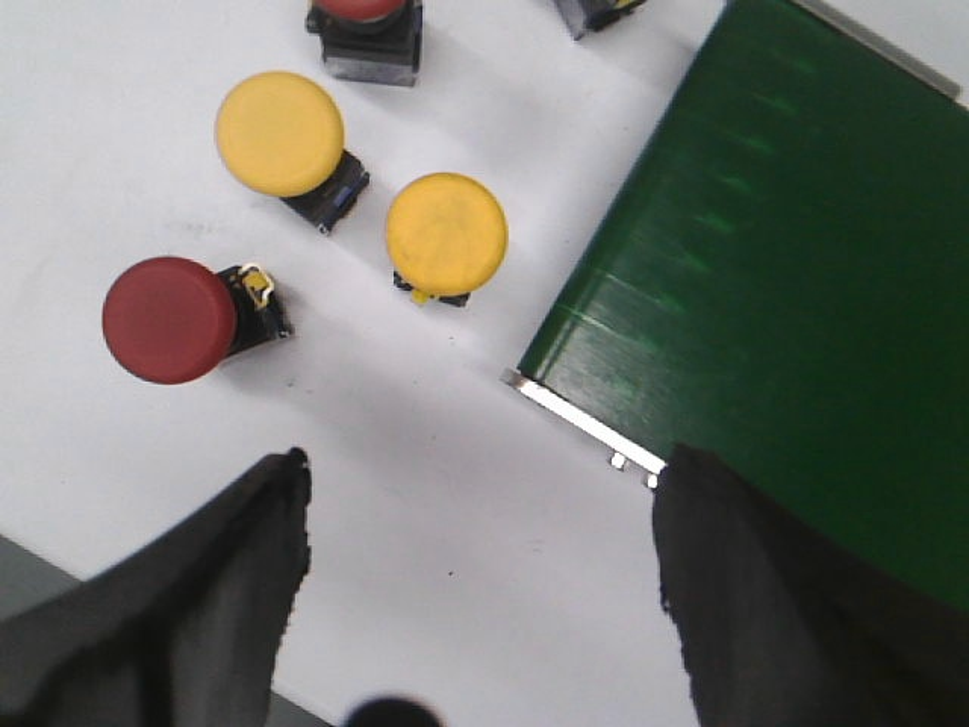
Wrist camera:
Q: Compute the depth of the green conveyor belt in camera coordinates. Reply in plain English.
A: That's 23.9 centimeters.
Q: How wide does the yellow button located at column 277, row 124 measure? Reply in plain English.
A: Best guess: 3.7 centimeters.
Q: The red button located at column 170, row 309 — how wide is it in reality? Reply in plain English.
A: It measures about 3.7 centimeters.
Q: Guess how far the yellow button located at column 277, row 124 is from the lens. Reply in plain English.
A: I'd say 22.4 centimeters.
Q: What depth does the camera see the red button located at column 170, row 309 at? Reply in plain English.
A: 21.9 centimeters, roughly.
